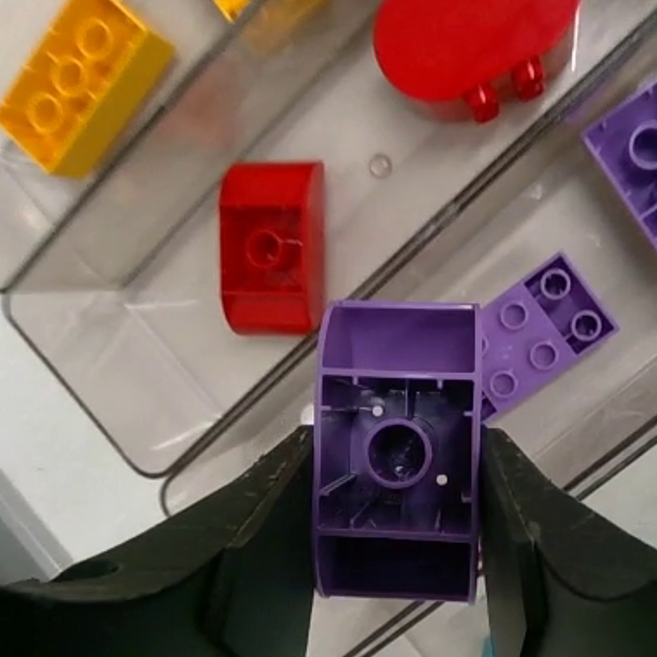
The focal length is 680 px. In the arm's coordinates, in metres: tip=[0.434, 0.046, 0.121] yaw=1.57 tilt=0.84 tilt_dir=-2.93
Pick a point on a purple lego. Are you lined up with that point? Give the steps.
Purple lego: at (656, 149)
Where the gripper would land if it went straight down: (397, 440)
Offset right in the picture ≈ 0.060 m
Offset up in the picture ≈ 0.077 m
Picture right, in the arm's axes = (cos(yaw), sin(yaw)) = (cos(1.57), sin(1.57)) = (0.001, 1.000)
Picture up, in the arm's axes = (-sin(yaw), cos(yaw)) = (-1.000, 0.001)
Move = offset right · picture right + offset up · picture up = 0.060 · (0.001, 1.000) + 0.077 · (-1.000, 0.001) = (-0.077, 0.060) m
Goal = tip + move = (0.434, 0.046) + (-0.077, 0.060) = (0.357, 0.106) m
Length of the move = √((-0.077)² + 0.060²) = 0.098 m
Lined up (within 0.02 m)? 0.098 ≥ 0.02, so no
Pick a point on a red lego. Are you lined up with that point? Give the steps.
Red lego: at (271, 201)
Where the gripper would land if it went straight down: (397, 440)
Offset right in the picture ≈ -0.062 m
Offset up in the picture ≈ 0.065 m
Picture right, in the arm's axes = (cos(yaw), sin(yaw)) = (cos(1.57), sin(1.57)) = (0.001, 1.000)
Picture up, in the arm's axes = (-sin(yaw), cos(yaw)) = (-1.000, 0.001)
Move = offset right · picture right + offset up · picture up = -0.062 · (0.001, 1.000) + 0.065 · (-1.000, 0.001) = (-0.065, -0.062) m
Goal = tip + move = (0.434, 0.046) + (-0.065, -0.062) = (0.369, -0.016) m
Length of the move = √((-0.065)² + (-0.062)²) = 0.090 m
Lined up (within 0.02 m)? 0.090 ≥ 0.02, so no
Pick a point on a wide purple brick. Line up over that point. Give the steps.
Wide purple brick: at (545, 323)
Where the gripper would land if it went straight down: (397, 440)
Offset right in the picture ≈ 0.027 m
Offset up in the picture ≈ 0.025 m
Picture right, in the arm's axes = (cos(yaw), sin(yaw)) = (cos(1.57), sin(1.57)) = (0.001, 1.000)
Picture up, in the arm's axes = (-sin(yaw), cos(yaw)) = (-1.000, 0.001)
Move = offset right · picture right + offset up · picture up = 0.027 · (0.001, 1.000) + 0.025 · (-1.000, 0.001) = (-0.025, 0.027) m
Goal = tip + move = (0.434, 0.046) + (-0.025, 0.027) = (0.409, 0.073) m
Length of the move = √((-0.025)² + 0.027²) = 0.037 m
Lined up to begin with (within 0.02 m)? 0.037 ≥ 0.02, so no
